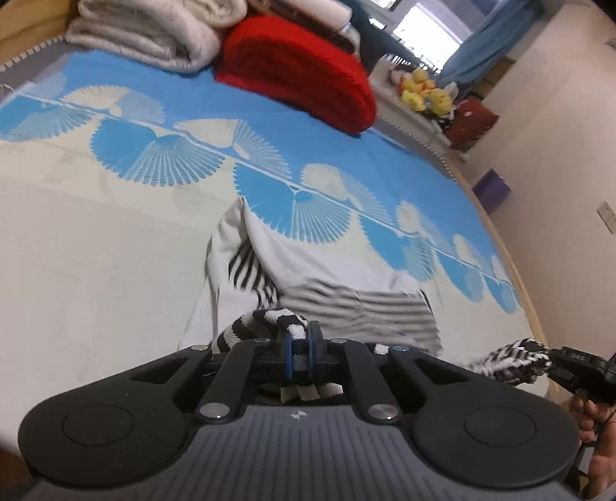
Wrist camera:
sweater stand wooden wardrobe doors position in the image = Not found
the bed sheet at pixel 96,270–the spot at 272,162 distance (cm) = 43.2
the folded red blanket range from camera (cm) = 75.1
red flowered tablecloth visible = No
